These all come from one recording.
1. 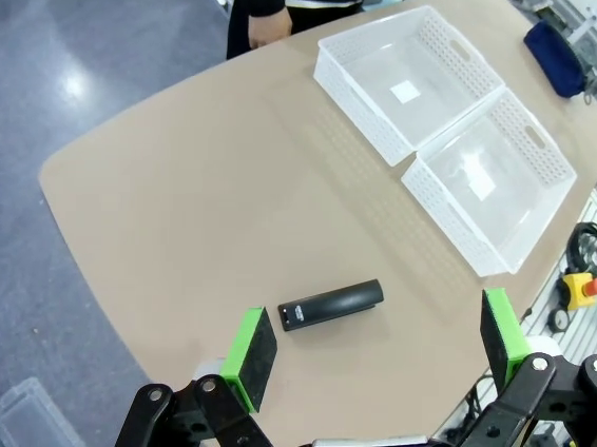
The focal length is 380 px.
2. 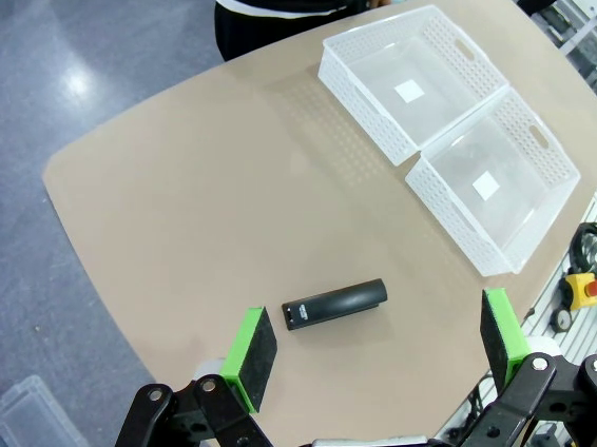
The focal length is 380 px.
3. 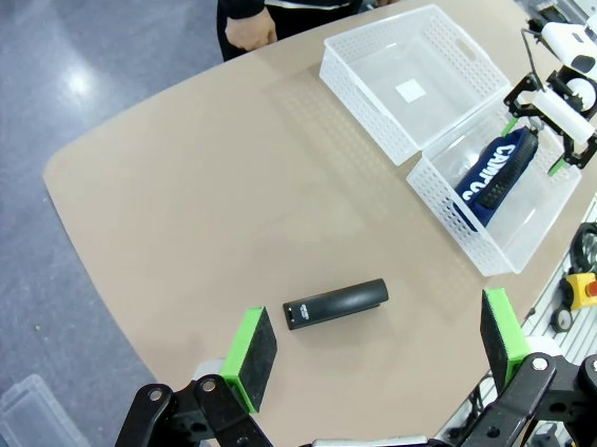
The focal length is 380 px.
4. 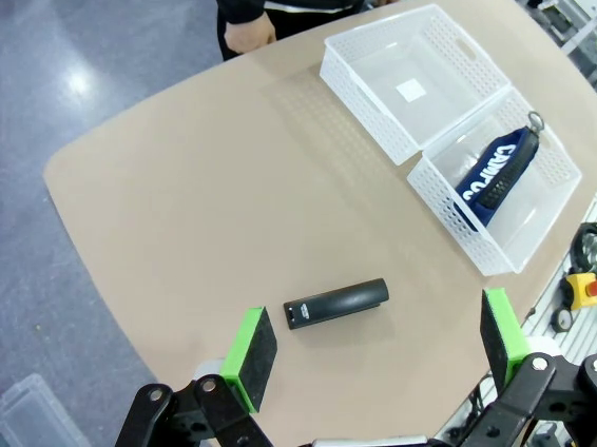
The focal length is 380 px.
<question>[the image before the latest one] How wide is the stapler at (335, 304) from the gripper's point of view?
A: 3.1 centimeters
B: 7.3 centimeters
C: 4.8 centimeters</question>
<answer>A</answer>
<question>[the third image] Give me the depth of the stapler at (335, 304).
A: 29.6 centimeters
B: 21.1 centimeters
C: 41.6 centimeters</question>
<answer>C</answer>
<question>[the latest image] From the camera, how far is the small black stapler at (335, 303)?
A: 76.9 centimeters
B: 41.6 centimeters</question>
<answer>B</answer>
